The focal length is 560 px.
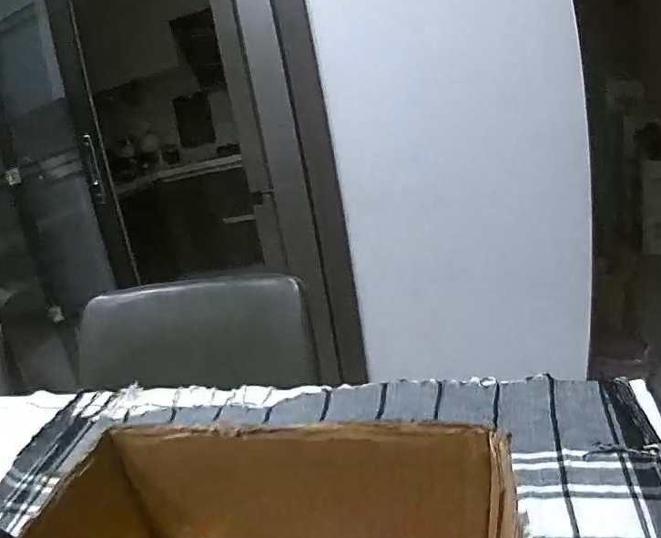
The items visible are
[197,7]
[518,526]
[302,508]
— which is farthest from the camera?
[197,7]

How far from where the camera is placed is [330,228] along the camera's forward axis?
4.530ft

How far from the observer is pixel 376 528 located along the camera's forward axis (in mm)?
293

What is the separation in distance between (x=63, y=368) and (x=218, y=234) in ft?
5.941

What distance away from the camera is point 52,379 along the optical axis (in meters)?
1.886

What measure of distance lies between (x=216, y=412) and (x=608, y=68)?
10.968 feet

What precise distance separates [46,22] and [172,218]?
222.6 centimetres

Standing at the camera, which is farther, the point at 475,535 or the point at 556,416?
the point at 556,416

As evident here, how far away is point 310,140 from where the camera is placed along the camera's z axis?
4.318ft

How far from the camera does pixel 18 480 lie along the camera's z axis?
20.93 inches

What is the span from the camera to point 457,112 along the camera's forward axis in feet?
3.994

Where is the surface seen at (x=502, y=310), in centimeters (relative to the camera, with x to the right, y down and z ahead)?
(42.3, 8.9, 134.7)

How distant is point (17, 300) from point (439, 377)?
1.469m

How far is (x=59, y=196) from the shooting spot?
1.622 metres

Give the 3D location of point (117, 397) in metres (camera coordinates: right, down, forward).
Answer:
(-0.279, 0.159, 0.687)

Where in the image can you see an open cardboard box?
(503, 507)

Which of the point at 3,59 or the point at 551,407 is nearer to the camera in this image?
the point at 551,407

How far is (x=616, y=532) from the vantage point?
1.141ft
